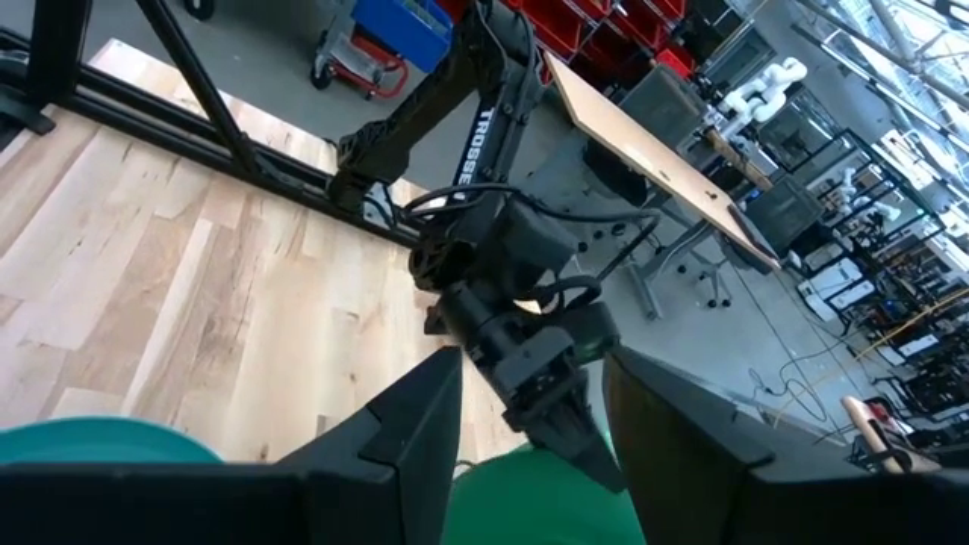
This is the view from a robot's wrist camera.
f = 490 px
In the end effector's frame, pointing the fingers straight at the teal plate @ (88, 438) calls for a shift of 13.0 inches left and 7.9 inches down.
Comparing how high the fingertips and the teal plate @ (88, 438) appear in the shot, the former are higher.
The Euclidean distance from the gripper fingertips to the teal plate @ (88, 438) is 17.4 inches.
